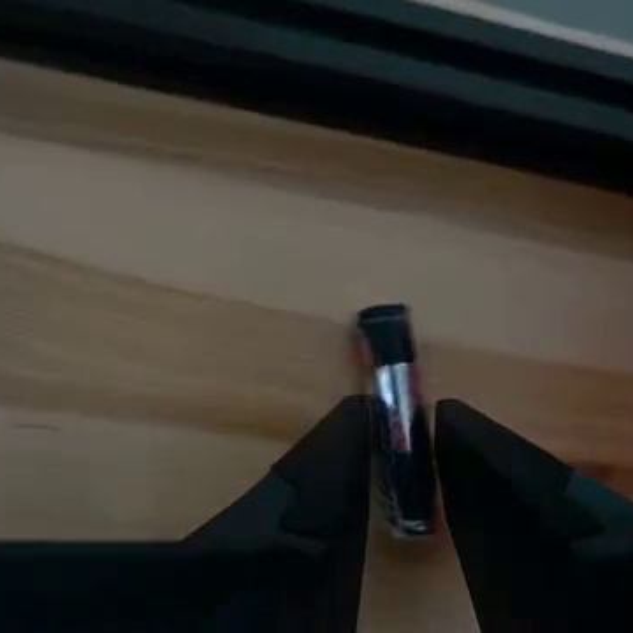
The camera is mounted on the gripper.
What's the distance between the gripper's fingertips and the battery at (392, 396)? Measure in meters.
~0.006 m.
